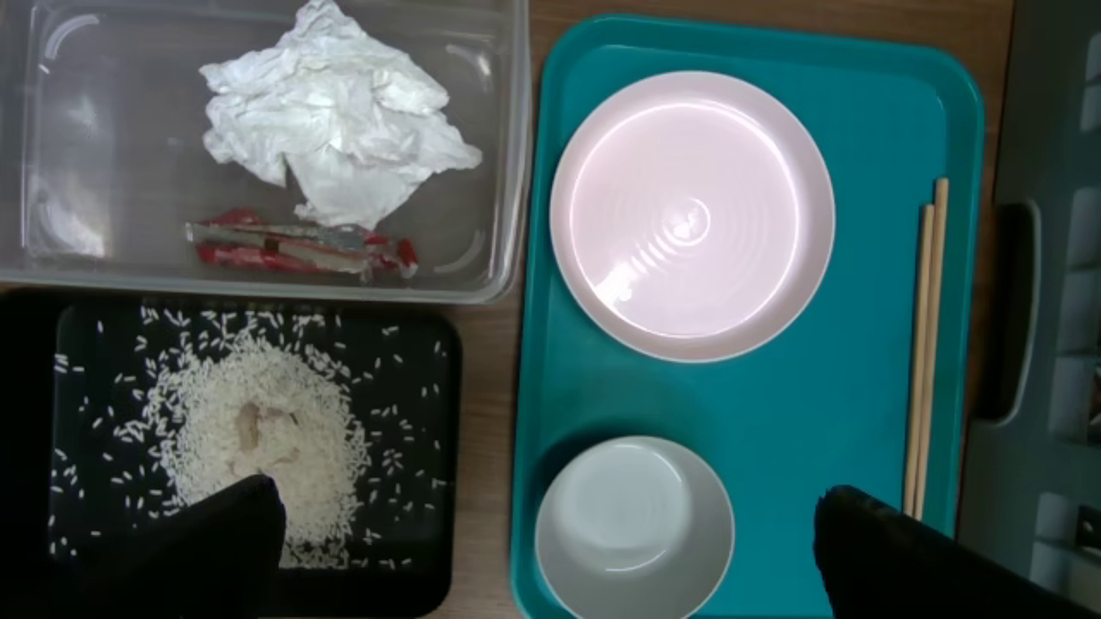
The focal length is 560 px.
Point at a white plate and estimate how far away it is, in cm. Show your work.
Pixel: (694, 189)
Edges: (692, 73), (692, 360)
Apparent span = 360 - 73 = 287 px
True span ≈ 18.6 cm
Distance from the camera = focal length · true span / apparent span = 560 · 18.6 / 287 = 36.3 cm
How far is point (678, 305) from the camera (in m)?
0.38
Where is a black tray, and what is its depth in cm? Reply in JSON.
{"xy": [375, 590], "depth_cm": 36.6}
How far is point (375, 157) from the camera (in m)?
0.34
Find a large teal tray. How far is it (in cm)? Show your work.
Pixel: (788, 413)
Edges: (526, 313), (965, 344)
Apparent span = √((965 - 526)² + (344 - 313)²) = 440 px
True span ≈ 30.4 cm
Distance from the camera = focal length · true span / apparent span = 560 · 30.4 / 440 = 38.7 cm
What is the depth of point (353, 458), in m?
0.36
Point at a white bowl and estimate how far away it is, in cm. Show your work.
Pixel: (637, 513)
Edges: (537, 527), (733, 527)
Apparent span = 733 - 537 = 196 px
True span ≈ 12.3 cm
Distance from the camera = focal length · true span / apparent span = 560 · 12.3 / 196 = 35.1 cm
